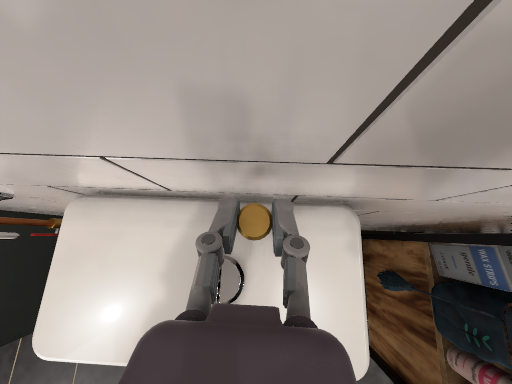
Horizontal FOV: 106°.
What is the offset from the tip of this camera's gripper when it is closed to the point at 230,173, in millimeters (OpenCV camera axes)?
(-19, -31, 28)

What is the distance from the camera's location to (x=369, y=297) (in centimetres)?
71.8

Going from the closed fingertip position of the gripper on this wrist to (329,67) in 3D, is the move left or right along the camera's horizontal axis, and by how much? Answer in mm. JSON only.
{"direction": "right", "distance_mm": 20}

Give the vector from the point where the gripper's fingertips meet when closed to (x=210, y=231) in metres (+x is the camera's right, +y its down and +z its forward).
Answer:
(-0.023, 0.004, -0.021)

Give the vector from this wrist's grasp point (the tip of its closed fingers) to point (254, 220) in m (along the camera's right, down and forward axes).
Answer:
(0.000, 0.000, -0.007)

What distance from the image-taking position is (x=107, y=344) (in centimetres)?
20.6

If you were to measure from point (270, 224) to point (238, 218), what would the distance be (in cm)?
1.9

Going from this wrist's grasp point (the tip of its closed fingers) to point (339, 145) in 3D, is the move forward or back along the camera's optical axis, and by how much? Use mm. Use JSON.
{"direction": "back", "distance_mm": 25}

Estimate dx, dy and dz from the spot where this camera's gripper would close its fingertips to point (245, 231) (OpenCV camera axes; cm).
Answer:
(-0.6, 0.6, -0.8)

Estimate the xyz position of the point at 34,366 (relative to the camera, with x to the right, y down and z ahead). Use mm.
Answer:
(-1028, 810, 892)

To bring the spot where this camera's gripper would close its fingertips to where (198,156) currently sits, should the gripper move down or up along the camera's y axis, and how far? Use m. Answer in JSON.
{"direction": "up", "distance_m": 0.038}

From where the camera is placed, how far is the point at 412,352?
0.51 metres

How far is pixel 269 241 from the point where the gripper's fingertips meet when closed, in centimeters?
11.4

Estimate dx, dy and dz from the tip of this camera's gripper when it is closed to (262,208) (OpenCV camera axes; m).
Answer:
(0.004, -0.007, -0.006)

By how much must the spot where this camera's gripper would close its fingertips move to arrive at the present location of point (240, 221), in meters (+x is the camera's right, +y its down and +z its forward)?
(-0.008, 0.001, -0.007)

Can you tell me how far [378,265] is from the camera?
2.200 ft

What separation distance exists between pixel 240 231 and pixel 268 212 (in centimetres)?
2.0

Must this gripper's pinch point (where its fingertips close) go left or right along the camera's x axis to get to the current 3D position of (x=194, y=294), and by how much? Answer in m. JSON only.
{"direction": "left", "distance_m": 0.023}

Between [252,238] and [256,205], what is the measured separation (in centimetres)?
1.9

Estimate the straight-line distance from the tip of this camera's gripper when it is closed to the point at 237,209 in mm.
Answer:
12
